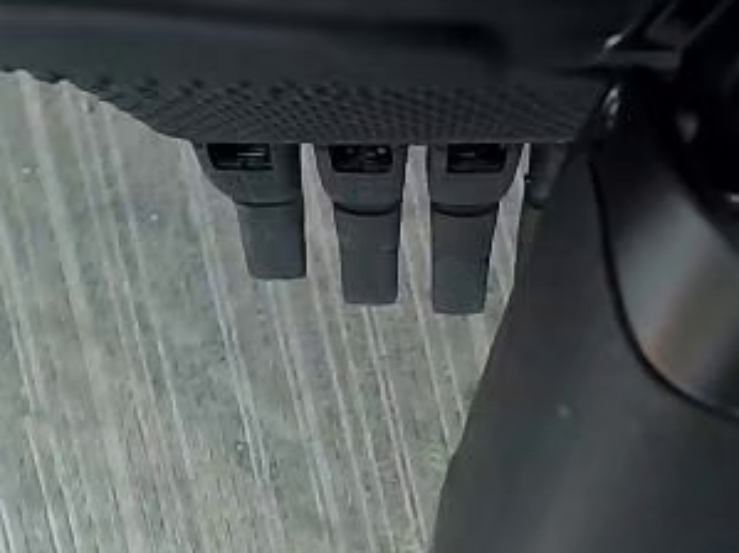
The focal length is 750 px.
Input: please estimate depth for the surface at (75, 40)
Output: 0.064 m.
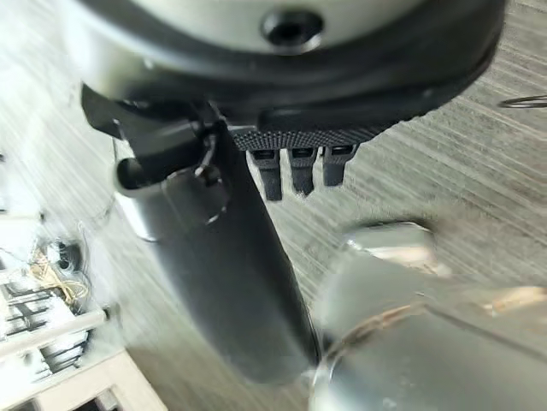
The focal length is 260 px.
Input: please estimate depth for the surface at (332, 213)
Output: 0.675 m.
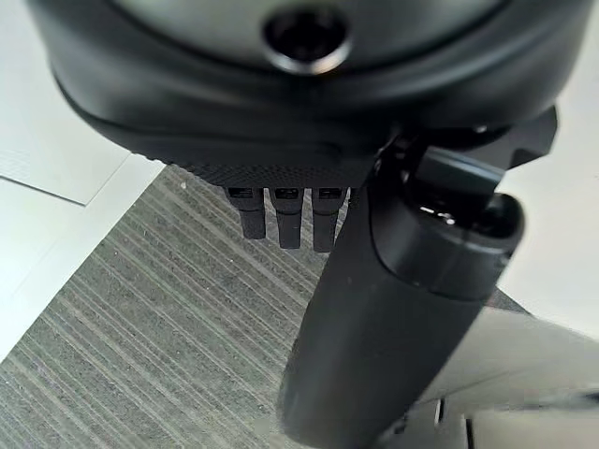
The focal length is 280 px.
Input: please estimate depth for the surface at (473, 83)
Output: 0.044 m.
